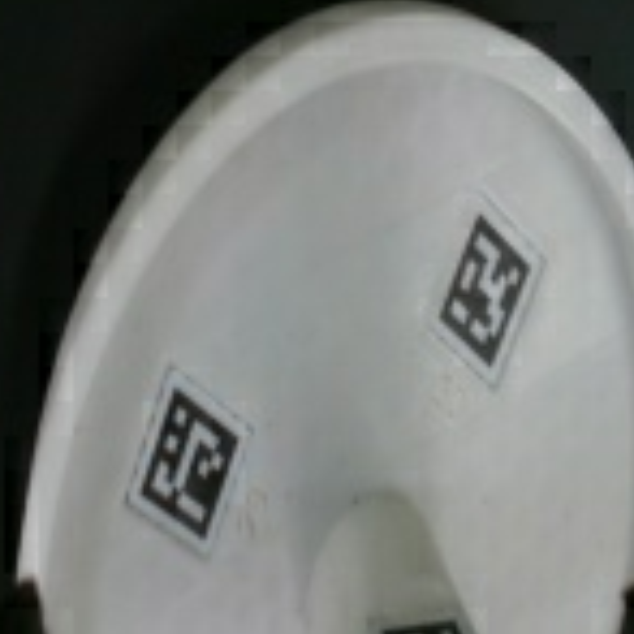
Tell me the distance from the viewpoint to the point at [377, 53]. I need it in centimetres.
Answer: Around 16.3 cm.
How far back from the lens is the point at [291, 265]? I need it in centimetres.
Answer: That's 18.2 cm.
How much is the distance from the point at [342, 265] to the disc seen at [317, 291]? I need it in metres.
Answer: The distance is about 0.008 m.
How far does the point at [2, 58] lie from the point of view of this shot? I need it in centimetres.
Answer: It's about 15.9 cm away.
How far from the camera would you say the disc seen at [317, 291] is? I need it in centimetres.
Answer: I'd say 18.5 cm.
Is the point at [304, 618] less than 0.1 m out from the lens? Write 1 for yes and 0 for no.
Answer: 0
